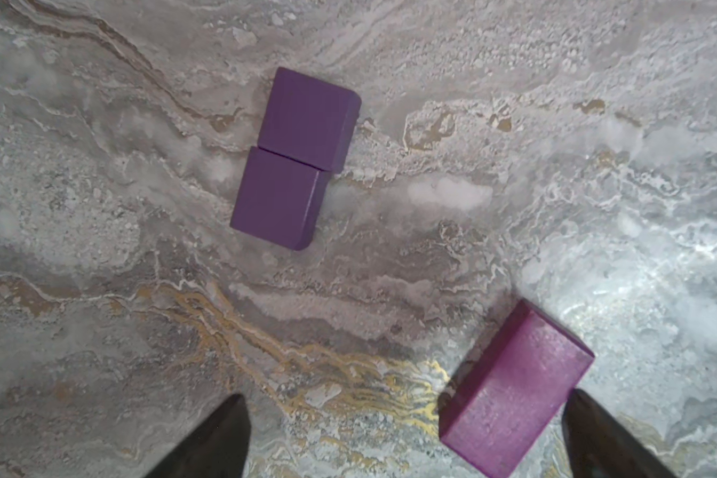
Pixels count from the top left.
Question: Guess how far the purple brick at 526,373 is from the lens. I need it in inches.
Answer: 5.2 inches.

